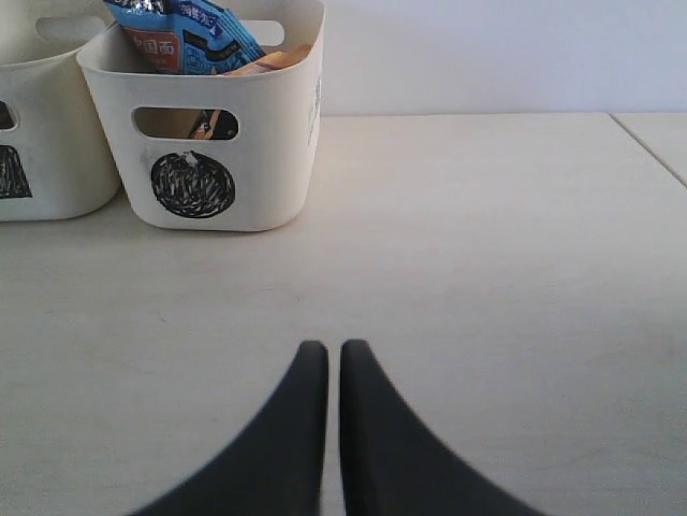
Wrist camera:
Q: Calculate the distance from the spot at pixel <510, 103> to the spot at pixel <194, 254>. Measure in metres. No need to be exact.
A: 0.45
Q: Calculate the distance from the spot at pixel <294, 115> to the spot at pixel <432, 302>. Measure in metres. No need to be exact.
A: 0.18
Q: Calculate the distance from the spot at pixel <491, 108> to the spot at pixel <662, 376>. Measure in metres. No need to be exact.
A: 0.42
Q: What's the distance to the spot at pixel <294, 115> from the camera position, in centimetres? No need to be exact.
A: 42
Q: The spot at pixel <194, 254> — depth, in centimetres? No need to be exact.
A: 44
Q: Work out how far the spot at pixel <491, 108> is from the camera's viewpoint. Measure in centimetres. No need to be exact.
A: 68
